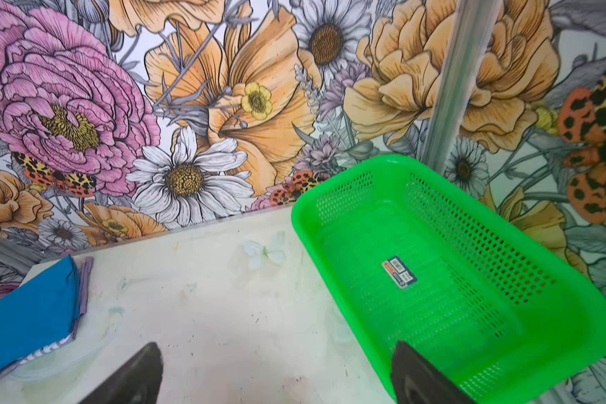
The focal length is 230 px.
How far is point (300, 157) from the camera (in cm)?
53.0
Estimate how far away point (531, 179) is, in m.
0.320
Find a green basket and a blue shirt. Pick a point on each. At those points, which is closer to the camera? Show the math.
Green basket: pixel (471, 224), depth ≈ 36.7 cm
Blue shirt: pixel (21, 325), depth ≈ 53.5 cm
Depths: 36.7 < 53.5
Closer: green basket
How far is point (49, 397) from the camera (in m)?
0.459
